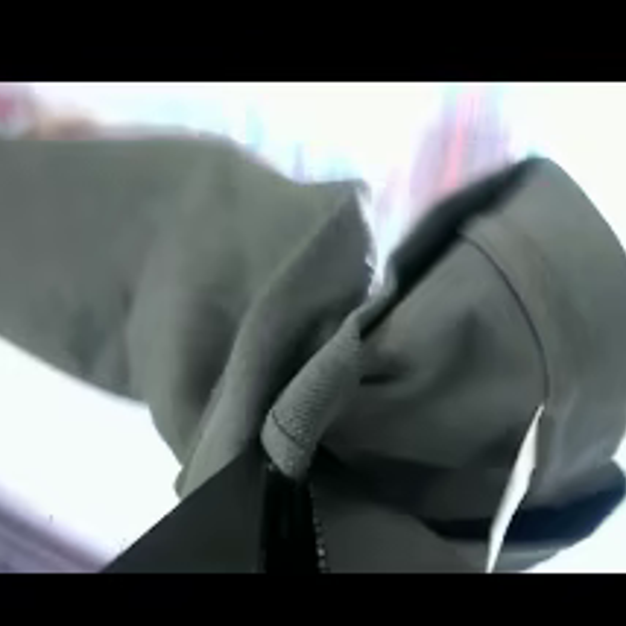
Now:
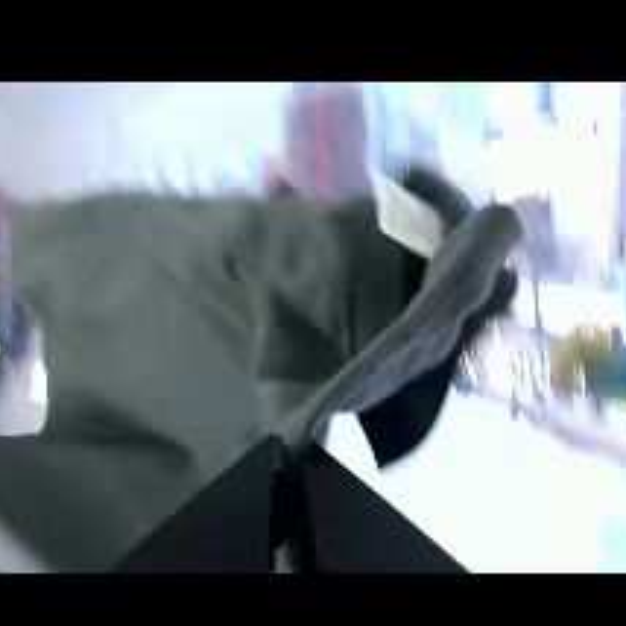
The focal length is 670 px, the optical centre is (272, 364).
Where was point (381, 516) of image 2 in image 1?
on the gripper
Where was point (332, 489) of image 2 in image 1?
on the gripper
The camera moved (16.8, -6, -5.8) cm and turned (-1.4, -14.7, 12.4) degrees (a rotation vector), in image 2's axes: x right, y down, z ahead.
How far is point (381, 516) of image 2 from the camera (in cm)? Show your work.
Match in image 1: it moves with the camera, so can't triangulate
Depth by eye ≈ 11.9 cm
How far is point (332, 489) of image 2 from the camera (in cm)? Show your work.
Match in image 1: it moves with the camera, so can't triangulate
Depth by eye ≈ 13.0 cm
